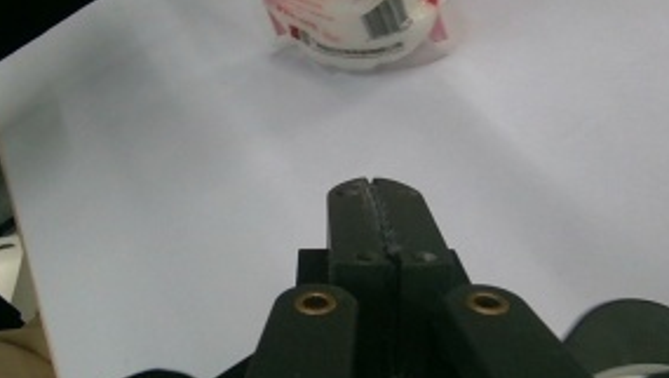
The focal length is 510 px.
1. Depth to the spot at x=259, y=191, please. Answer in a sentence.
The camera is separated from the spot at x=259, y=191 by 11.2 inches.
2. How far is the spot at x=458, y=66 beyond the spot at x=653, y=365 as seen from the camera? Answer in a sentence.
In this image, the spot at x=458, y=66 is behind the spot at x=653, y=365 by roughly 6.8 inches.
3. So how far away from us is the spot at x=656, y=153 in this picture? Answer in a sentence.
The estimated depth of the spot at x=656, y=153 from the camera is 9.1 inches.
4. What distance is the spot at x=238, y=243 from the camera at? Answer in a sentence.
The spot at x=238, y=243 has a depth from the camera of 10.6 inches.
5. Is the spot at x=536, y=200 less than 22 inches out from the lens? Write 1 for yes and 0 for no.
1
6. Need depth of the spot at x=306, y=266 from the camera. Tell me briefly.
The depth of the spot at x=306, y=266 is 3.7 inches.
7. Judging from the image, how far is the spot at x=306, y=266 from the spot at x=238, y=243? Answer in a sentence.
A straight line from the spot at x=306, y=266 to the spot at x=238, y=243 would be 7.2 inches long.
